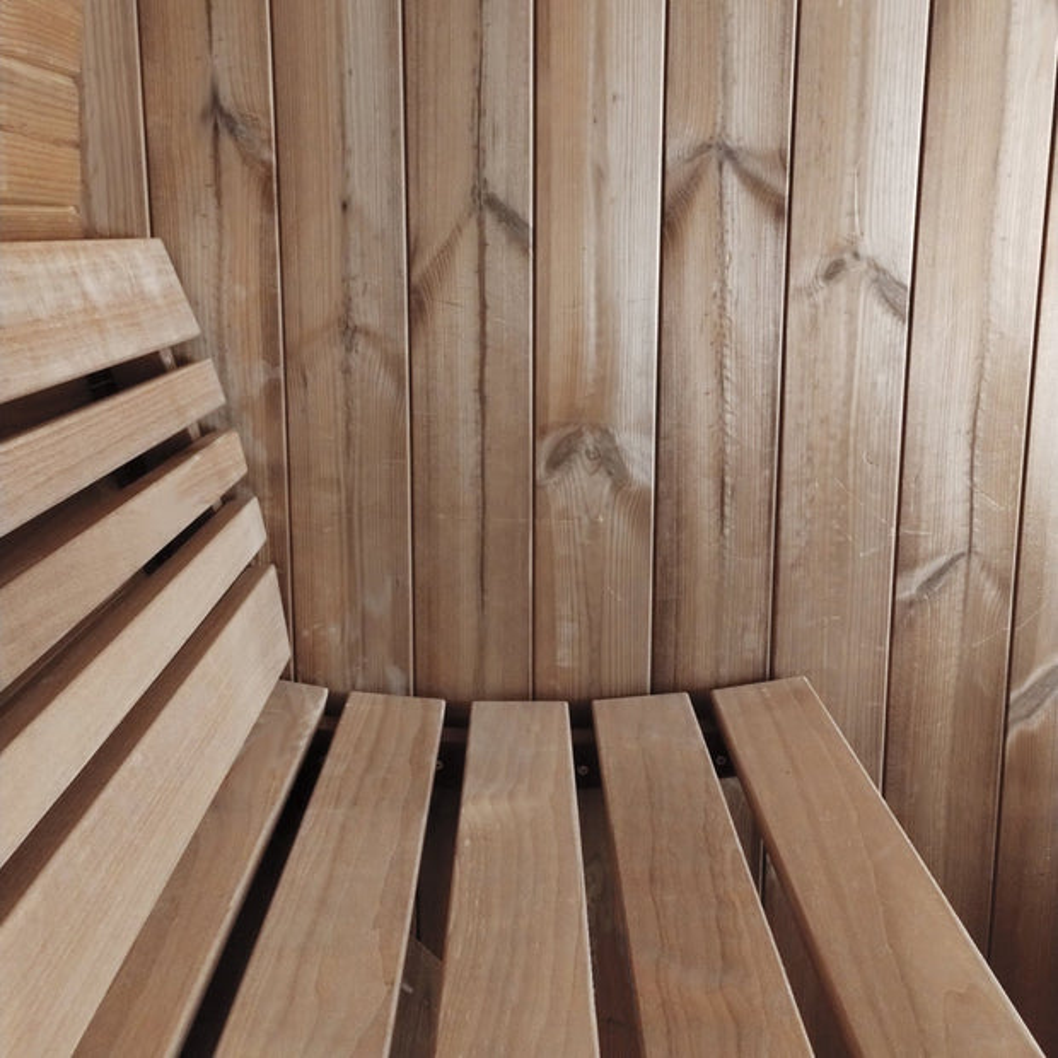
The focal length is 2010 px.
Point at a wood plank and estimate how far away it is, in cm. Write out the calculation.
Pixel: (343, 891)
Edges: (296, 1052), (405, 700)
Size in pixels = sqrt((405 - 296)^2 + (1052 - 700)^2) = 368 px
Real size: about 24.2 cm
Depth = focal length * real size / size in pixels = 2010 * 24.2 / 368 = 132.2 cm
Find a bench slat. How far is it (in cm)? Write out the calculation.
Pixel: (860, 884)
Edges: (744, 686), (959, 1052)
Size in pixels = sqrt((959 - 744)^2 + (1052 - 686)^2) = 424 px
Real size: about 27.8 cm
Depth = focal length * real size / size in pixels = 2010 * 27.8 / 424 = 131.8 cm
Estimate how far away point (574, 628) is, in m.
1.68
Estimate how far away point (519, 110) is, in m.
1.57
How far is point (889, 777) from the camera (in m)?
1.74
